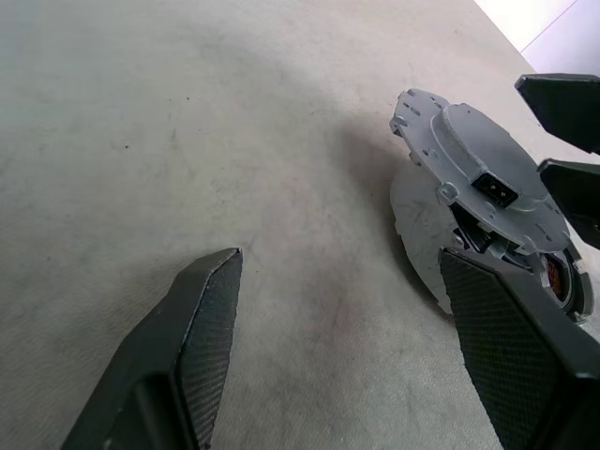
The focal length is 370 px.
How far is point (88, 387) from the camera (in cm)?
7.2
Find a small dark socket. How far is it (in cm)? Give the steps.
Pixel: (494, 187)
Endpoints: (478, 178), (511, 202)
Size in the image = √((511 − 478)² + (202 − 178)²) = 41 px
True size ≈ 1.5 cm
Distance from the camera = focal length × true size / size in the image = 370 × 1.5 / 41 = 13.5 cm
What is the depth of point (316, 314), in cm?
10.7
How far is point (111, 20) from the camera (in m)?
0.13
